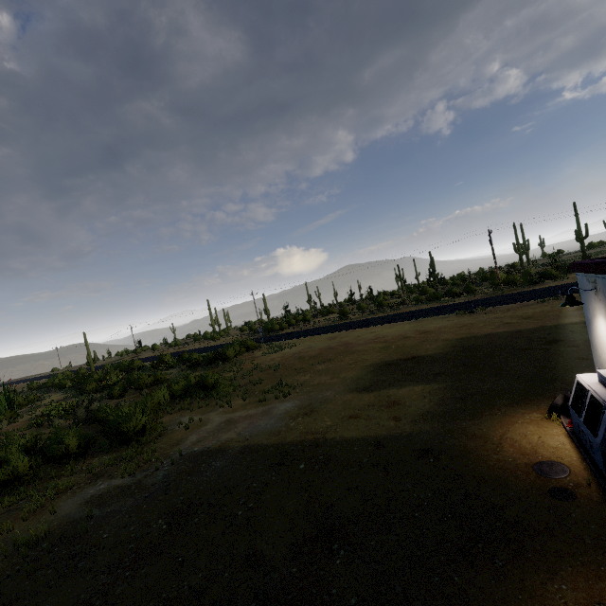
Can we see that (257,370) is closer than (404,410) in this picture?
No

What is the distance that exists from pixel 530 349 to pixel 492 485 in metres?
11.4

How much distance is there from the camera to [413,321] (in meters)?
31.6

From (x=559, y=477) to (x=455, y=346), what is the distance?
13.5 meters

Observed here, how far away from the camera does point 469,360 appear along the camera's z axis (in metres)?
16.2

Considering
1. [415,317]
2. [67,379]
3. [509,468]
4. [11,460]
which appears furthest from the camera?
[67,379]

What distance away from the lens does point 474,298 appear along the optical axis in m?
38.0

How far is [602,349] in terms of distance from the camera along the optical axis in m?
7.62

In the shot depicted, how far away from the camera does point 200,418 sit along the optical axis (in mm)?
17125

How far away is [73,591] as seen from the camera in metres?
6.95

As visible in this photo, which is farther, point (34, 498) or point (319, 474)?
point (34, 498)

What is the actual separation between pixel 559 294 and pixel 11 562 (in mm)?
35066

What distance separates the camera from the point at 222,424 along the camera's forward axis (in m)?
15.8

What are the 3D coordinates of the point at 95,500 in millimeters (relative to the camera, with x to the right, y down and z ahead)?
(-7631, 7249, 11125)

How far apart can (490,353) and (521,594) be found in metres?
13.8

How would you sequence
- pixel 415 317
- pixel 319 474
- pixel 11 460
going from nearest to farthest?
pixel 319 474, pixel 11 460, pixel 415 317

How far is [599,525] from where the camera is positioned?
5.30 m

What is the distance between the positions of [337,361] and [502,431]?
47.9ft

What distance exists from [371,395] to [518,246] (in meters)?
65.6

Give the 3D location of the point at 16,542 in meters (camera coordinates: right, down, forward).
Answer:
(-9.15, 7.64, 9.68)

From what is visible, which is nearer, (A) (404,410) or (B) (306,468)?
(B) (306,468)

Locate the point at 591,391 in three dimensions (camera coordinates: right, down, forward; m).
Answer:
(6.54, 2.01, 6.88)

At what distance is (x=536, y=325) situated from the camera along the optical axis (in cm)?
1975
